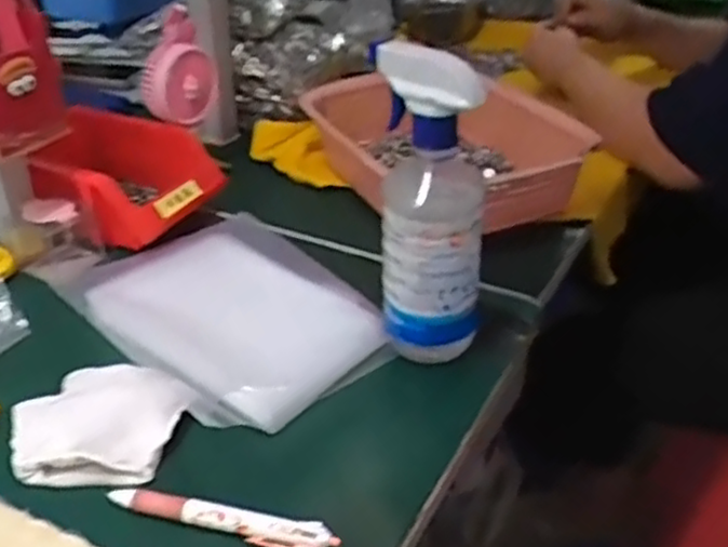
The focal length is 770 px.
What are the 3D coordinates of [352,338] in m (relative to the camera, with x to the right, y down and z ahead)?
(-0.008, 0.049, 0.579)

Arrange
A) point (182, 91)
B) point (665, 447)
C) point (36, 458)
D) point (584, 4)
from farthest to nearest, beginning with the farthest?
1. point (584, 4)
2. point (665, 447)
3. point (182, 91)
4. point (36, 458)

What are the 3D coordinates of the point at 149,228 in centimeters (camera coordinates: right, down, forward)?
(-19.2, -4.0, 69.3)

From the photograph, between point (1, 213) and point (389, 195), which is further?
point (1, 213)

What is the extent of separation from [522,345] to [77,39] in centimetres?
100.5

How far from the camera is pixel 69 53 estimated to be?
1.233 meters

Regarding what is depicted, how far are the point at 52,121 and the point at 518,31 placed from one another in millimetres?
805

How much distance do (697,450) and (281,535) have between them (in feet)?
2.403

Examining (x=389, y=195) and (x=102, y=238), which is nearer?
(x=389, y=195)

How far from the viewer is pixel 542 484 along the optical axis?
117.0 cm

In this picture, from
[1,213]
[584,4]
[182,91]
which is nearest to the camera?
[1,213]

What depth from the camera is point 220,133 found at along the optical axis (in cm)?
92.5

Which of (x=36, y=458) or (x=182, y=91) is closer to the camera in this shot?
(x=36, y=458)

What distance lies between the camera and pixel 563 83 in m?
1.058

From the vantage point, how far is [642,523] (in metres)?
1.117

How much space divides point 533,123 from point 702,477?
547 mm

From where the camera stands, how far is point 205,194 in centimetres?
73.8

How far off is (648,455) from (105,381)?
778mm

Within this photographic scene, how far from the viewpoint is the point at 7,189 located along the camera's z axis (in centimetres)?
67.4

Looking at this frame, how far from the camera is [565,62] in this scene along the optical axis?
3.413 ft

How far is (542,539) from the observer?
3.966 feet

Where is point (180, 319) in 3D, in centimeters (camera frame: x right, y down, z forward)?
(-14.8, 3.7, 62.6)

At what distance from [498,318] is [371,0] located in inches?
28.16
